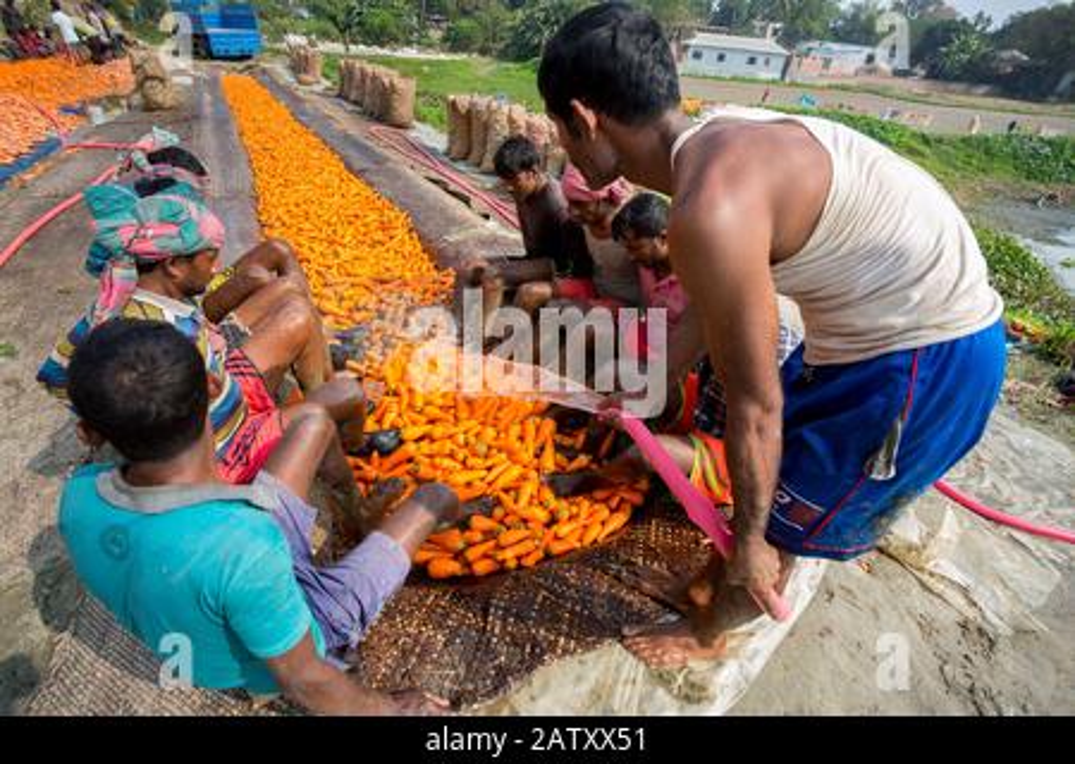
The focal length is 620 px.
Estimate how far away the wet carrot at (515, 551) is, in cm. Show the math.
Edge pixels: (495, 558), (539, 541)
Physical size ≈ 21.8 cm
Size in the image = sqrt((539 - 495)^2 + (558 - 541)^2) = 47 px
Depth = focal length * physical size / size in the image = 620 * 21.8 / 47 = 287.6 cm
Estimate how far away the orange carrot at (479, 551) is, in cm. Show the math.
Edge pixels: (463, 556), (495, 542)
Physical size ≈ 16.0 cm
Size in the image = sqrt((495 - 463)^2 + (556 - 542)^2) = 35 px
Depth = focal length * physical size / size in the image = 620 * 16.0 / 35 = 283.4 cm
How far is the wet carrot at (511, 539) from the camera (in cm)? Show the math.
Edge pixels: (497, 541), (530, 531)
Physical size ≈ 16.5 cm
Size in the image = sqrt((530 - 497)^2 + (541 - 531)^2) = 34 px
Depth = focal length * physical size / size in the image = 620 * 16.5 / 34 = 300.9 cm
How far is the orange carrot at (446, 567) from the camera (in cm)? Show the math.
Edge pixels: (425, 568), (462, 565)
Physical size ≈ 16.5 cm
Size in the image = sqrt((462 - 425)^2 + (568 - 565)^2) = 37 px
Depth = focal length * physical size / size in the image = 620 * 16.5 / 37 = 276.5 cm
